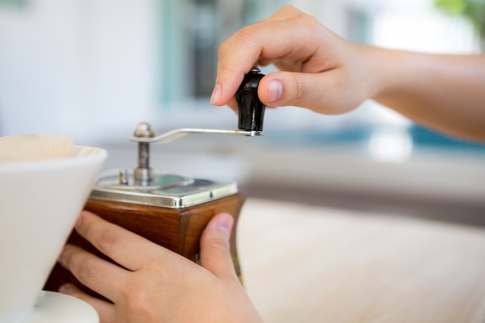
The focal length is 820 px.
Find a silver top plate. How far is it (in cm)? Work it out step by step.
Pixel: (169, 194)
Opposite edges: (90, 197), (237, 191)
Span in the image = √((237 - 90)² + (197 - 191)²) = 147 px
True span ≈ 9.1 cm
Depth = focal length × true span / span in the image = 820 × 9.1 / 147 = 50.8 cm
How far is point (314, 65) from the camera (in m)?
0.593
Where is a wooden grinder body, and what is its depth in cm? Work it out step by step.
Pixel: (156, 228)
Opposite edges: (52, 270), (239, 210)
Span in the image = √((239 - 52)² + (270 - 210)²) = 196 px
True span ≈ 12.0 cm
Depth = focal length × true span / span in the image = 820 × 12.0 / 196 = 50.2 cm
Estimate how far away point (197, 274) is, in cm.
46.6
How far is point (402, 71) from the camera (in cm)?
70.8
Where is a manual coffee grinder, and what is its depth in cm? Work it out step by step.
Pixel: (170, 193)
Opposite edges: (46, 289), (264, 109)
Span in the image = √((264 - 46)² + (289 - 109)²) = 283 px
True span ≈ 17.4 cm
Depth = focal length × true span / span in the image = 820 × 17.4 / 283 = 50.4 cm
